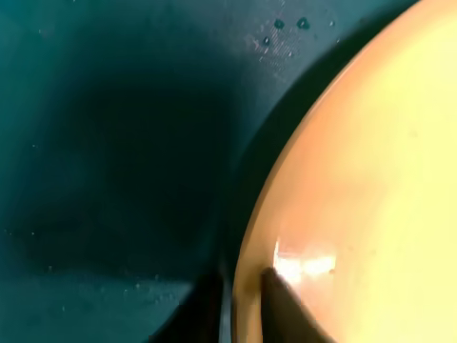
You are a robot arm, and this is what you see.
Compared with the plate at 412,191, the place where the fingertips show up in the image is lower.
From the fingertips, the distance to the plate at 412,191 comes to 6 centimetres.
